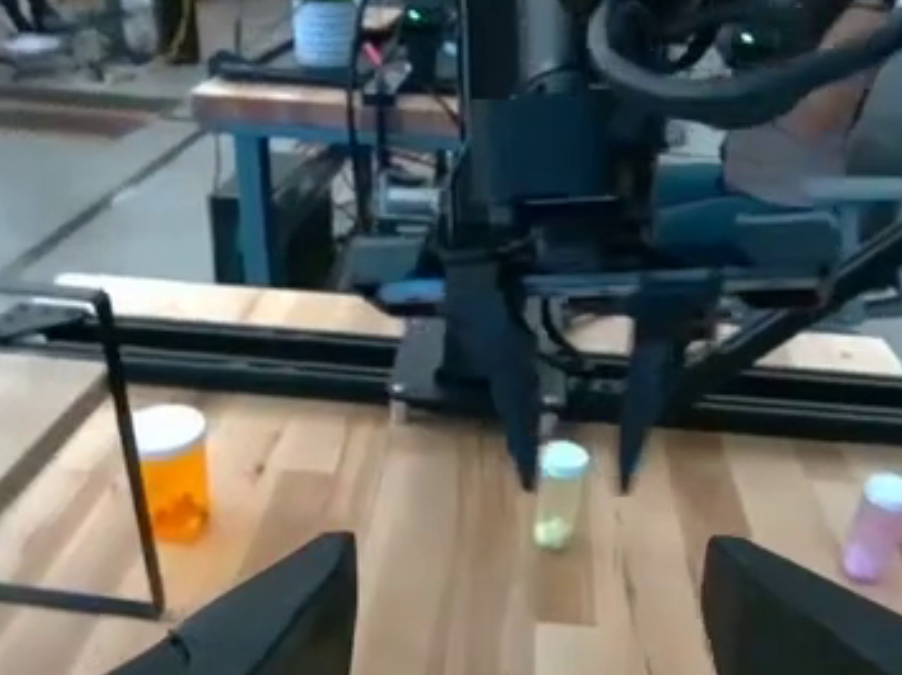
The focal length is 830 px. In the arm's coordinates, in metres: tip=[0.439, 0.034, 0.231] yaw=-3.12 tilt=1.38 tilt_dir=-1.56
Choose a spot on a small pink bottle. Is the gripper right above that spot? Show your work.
Small pink bottle: at (887, 505)
Going straight down, the gripper lands: below the picture
Gap right in the picture ≈ 0.216 m
Gap up in the picture ≈ 0.270 m
Picture right, in the arm's axes = (cos(yaw), sin(yaw)) = (cos(-3.12), sin(-3.12)) = (-1.000, -0.022)
Picture up, in the arm's axes = (-sin(yaw), cos(yaw)) = (0.022, -1.000)
Move = gap right × picture right + gap up × picture up = 0.216 × (-1.000, -0.022) + 0.270 × (0.022, -1.000) = (-0.210, -0.275) m
Target = tip + move = (0.439, 0.034) + (-0.210, -0.275) = (0.229, -0.241) m
Length of the move = √((-0.210)² + (-0.275)²) = 0.346 m
Lined up (within 0.02 m)? 0.346 ≥ 0.02, so no
